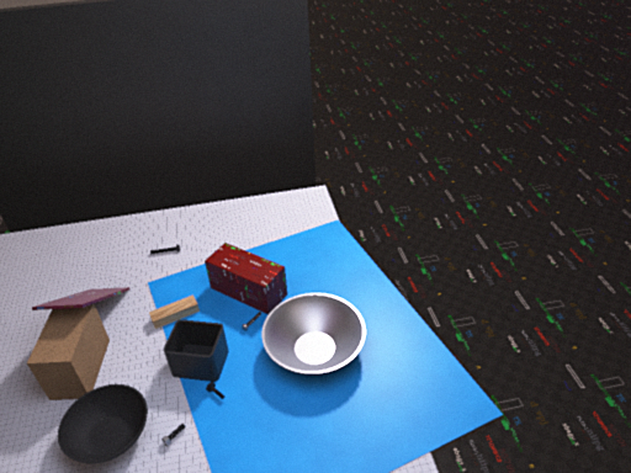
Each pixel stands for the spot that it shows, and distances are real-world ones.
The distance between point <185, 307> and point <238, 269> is 104 millimetres.
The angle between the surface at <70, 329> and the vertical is 90°.
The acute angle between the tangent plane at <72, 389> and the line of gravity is 0°.
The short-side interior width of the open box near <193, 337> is 55 millimetres.
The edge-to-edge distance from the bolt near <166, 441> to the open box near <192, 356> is 71 millimetres.
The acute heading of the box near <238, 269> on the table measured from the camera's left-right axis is 32°.
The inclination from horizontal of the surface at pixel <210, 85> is 90°.
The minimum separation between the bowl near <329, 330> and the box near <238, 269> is 26 millimetres.
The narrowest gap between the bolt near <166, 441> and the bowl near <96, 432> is 26 millimetres.
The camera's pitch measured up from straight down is 50°.
